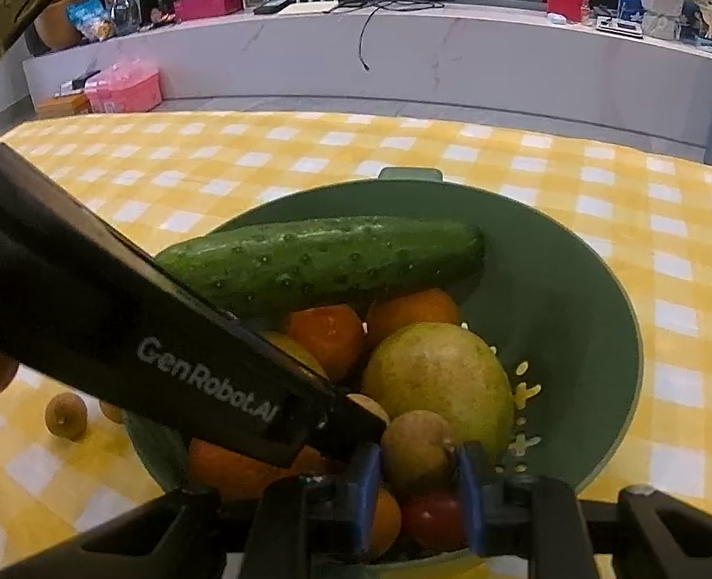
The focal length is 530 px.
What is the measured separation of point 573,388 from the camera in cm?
20.8

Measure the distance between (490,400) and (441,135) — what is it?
1.198 ft

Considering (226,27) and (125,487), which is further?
(226,27)

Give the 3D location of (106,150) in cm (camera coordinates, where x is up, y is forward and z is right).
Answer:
(16.8, 57.7, -30.2)

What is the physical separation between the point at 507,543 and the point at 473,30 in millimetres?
1657

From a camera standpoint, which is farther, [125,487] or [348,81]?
[348,81]

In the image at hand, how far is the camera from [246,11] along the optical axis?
1.87m

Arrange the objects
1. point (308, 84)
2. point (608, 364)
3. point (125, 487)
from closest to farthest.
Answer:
point (608, 364), point (125, 487), point (308, 84)

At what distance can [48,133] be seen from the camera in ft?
2.25

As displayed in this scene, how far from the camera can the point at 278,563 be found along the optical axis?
2.64 inches

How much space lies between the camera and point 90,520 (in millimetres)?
219

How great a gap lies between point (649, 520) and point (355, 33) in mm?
1777

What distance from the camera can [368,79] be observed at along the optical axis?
170.7cm

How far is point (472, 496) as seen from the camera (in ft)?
0.34

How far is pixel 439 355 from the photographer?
198 mm

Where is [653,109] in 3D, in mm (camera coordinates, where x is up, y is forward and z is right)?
(576, 1393, 895)

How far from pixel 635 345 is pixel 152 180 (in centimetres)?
45.7

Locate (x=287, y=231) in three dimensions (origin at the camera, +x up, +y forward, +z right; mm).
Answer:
(24, 218, -28)

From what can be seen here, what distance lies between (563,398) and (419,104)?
161.9 cm

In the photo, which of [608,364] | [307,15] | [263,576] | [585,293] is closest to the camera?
[263,576]

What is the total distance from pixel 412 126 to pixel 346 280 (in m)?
0.35

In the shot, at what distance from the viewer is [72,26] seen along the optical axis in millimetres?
2047

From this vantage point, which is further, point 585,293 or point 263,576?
point 585,293
